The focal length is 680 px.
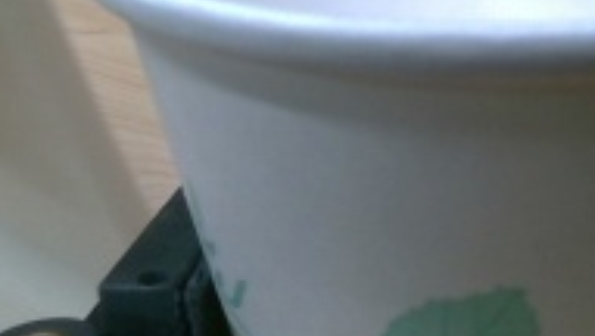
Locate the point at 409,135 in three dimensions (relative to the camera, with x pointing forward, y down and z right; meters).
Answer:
(0.042, -0.002, 0.007)

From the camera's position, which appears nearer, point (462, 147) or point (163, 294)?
point (462, 147)

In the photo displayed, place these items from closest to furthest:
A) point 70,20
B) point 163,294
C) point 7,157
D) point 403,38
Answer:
point 403,38 → point 163,294 → point 7,157 → point 70,20

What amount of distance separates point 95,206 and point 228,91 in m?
0.143

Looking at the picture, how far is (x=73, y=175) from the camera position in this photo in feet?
0.569

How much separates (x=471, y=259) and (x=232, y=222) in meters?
0.021

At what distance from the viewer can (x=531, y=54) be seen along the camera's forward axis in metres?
0.036

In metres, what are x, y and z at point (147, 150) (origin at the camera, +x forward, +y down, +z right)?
(0.305, -0.008, -0.063)

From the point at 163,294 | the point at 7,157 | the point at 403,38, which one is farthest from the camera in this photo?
the point at 7,157

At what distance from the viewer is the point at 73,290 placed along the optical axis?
22.9cm

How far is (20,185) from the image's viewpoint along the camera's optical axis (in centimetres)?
20.1

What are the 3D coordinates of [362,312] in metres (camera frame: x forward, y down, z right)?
(0.055, 0.012, 0.005)

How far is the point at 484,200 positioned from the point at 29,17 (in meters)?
0.123

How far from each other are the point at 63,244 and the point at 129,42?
18.1 centimetres

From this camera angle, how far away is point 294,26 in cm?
4.0

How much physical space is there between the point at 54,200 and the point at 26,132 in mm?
29

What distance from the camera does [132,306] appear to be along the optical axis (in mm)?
73

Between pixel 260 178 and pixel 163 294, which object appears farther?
pixel 163 294

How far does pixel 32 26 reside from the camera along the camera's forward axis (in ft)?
0.474

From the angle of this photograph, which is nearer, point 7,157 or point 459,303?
point 459,303

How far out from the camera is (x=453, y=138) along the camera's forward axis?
42 mm

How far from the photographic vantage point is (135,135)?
315 millimetres

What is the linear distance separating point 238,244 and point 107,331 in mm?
23
